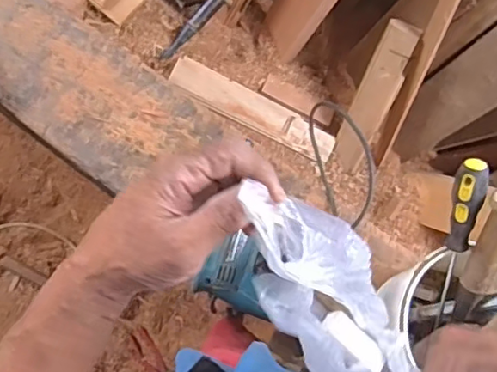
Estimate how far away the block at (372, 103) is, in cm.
113.3
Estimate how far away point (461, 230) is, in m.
0.617
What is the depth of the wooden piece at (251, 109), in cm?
117.8
